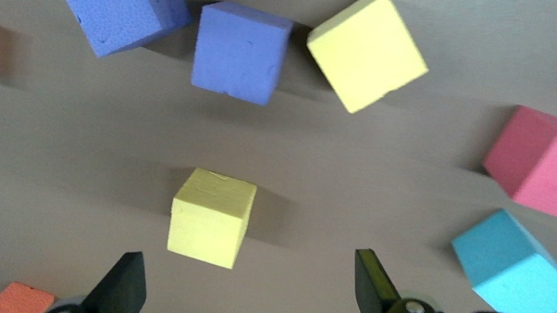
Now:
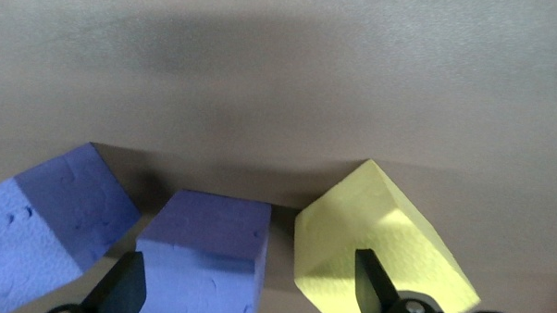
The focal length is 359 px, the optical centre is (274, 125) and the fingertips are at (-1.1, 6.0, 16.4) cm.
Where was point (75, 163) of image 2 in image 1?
out of view
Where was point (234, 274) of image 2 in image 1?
[267, 39]
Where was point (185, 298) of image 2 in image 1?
[229, 56]
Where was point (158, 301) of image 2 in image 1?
[210, 57]
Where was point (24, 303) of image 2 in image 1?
[116, 48]
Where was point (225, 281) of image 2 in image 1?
[260, 44]
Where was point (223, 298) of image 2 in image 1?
[256, 57]
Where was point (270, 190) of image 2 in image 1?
[294, 9]
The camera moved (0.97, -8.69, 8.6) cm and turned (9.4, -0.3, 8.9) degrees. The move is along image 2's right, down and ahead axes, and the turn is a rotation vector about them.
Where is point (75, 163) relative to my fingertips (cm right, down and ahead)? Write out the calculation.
In image 1: out of view, so can't triangulate
Depth by eye ≈ 20.8 cm
Right of the camera = (x − centre x) × depth / focal length = (75 − 274) × 20.8 / 359 = -11.5 cm
Down from the camera = (y − centre y) × depth / focal length = (163 − 125) × 20.8 / 359 = 2.2 cm
From the fingertips = (right, down, depth) − fingertips = (-11.5, 2.2, 20.8) − (-1.1, 6.0, 16.4) = (-10.4, -3.8, 4.4) cm
Between the fingers? no
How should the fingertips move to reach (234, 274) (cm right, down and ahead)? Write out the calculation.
In image 1: (267, 39)
Lens distortion: small
With the camera's turn undone = (267, 39) rotated by (-9.4, 0.3, -8.9) degrees = (261, 101)
Parallax in y = 101 − 274 = -173 px
Pixels from centre = 101 − 125 = -24 px
Depth = (focal length × move down − pixels from centre × move ahead) / parallax = (359 × (-8.69) − (-24) × 8.6) / (-173) = (-3119.71 − (-206.4)) / (-173) = -2913.31 / (-173) = 16.8 cm
Right of the camera = (x − centre x) × depth / focal length = (234 − 274) × 16.8 / 359 = -1.9 cm
Down from the camera = (y − centre y) × depth / focal length = (274 − 125) × 16.8 / 359 = 7.0 cm
From the fingertips = (right, down, depth) − fingertips = (-1.9, 7.0, 16.8) − (-1.1, 6.0, 16.4) = (-0.8, 1.0, 0.4) cm
Between the fingers? maybe
